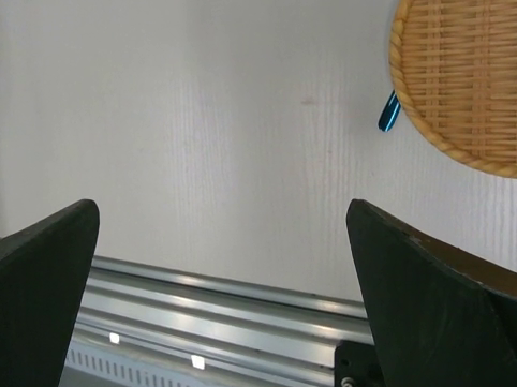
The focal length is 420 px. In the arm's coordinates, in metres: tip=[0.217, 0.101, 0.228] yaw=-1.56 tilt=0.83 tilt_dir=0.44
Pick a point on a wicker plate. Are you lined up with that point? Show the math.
Wicker plate: pixel (483, 46)
Spot straight below the gripper: (334, 138)
Error right in the image ≈ 0.101 m
Error up in the image ≈ 0.070 m
Image right, in the arm's axes = (cos(yaw), sin(yaw)) = (cos(-1.56), sin(-1.56)) = (0.011, -1.000)
Image up, in the arm's axes = (-sin(yaw), cos(yaw)) = (1.000, 0.011)
Move = error right * image right + error up * image up = 0.101 * (0.011, -1.000) + 0.070 * (1.000, 0.011) = (0.071, -0.100) m
Goal = tip + move = (0.217, 0.101) + (0.071, -0.100) = (0.288, 0.001) m
Length of the move = sqrt(0.071^2 + (-0.100)^2) = 0.123 m
Lined up (within 0.02 m)? 0.123 >= 0.02, so no
